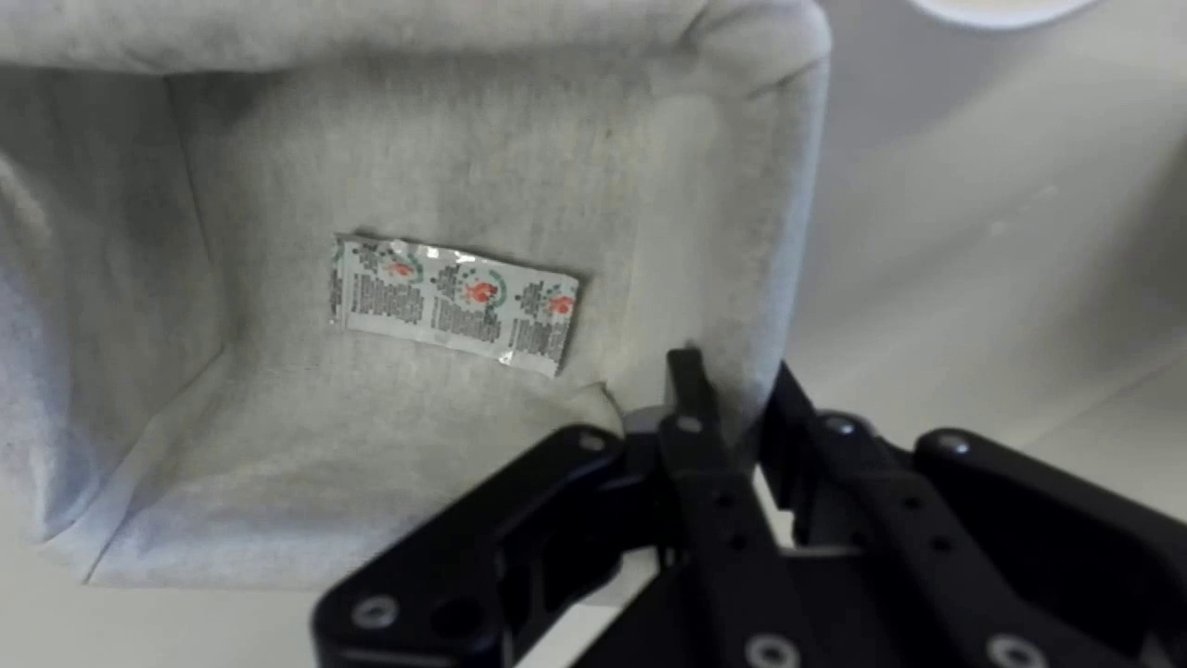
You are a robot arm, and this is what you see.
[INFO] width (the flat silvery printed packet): 3.5 cm
